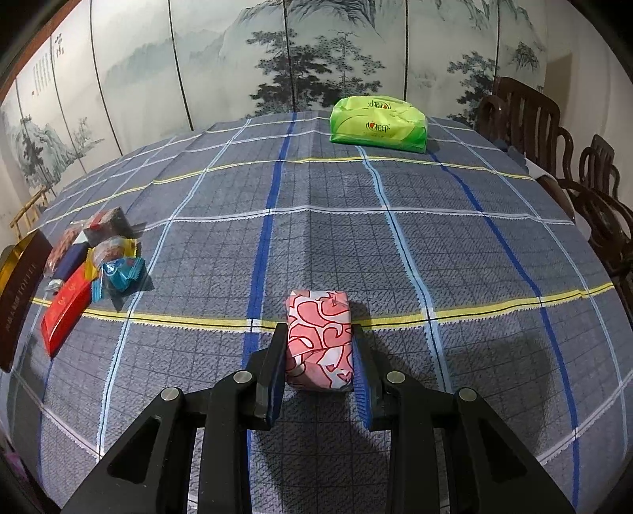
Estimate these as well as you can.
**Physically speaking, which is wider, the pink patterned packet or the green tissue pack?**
the green tissue pack

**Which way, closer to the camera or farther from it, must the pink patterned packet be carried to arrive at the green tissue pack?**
farther

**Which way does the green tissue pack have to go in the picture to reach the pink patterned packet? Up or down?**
down

